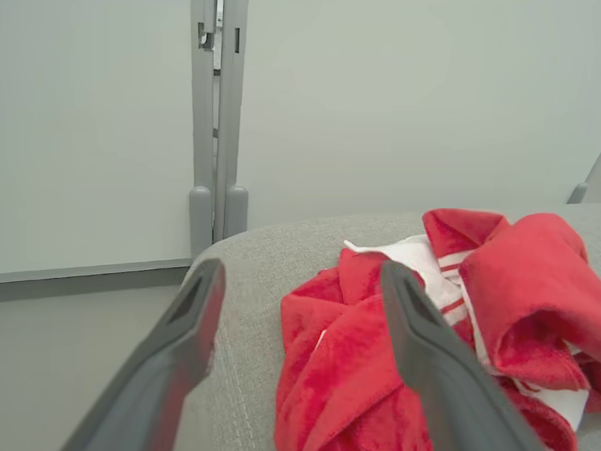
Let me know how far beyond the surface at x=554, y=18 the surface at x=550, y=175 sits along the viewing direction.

0.227 m

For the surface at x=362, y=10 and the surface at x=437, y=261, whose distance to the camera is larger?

the surface at x=362, y=10

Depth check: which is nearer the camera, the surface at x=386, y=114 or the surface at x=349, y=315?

the surface at x=349, y=315

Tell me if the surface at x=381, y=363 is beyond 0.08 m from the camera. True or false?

true

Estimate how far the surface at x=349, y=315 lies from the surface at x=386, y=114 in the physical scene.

0.612 m

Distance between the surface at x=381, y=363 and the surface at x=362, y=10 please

0.615 m

